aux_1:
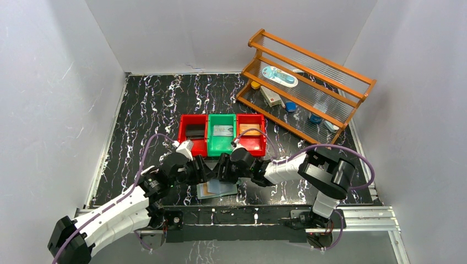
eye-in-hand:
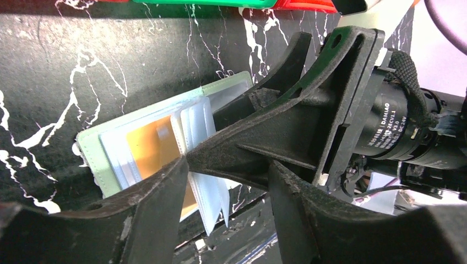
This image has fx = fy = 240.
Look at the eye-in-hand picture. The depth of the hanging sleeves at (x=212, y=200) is 18.3 cm.
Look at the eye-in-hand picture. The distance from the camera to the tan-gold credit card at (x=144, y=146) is 18.3 cm.
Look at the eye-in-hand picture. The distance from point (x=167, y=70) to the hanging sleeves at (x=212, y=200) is 10.7 cm.
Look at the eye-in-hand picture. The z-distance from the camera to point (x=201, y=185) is 16.8 cm.
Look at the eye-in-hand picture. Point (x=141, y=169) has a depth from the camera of 18.4 cm.
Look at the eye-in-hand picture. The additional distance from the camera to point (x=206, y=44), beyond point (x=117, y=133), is 3.5 cm.
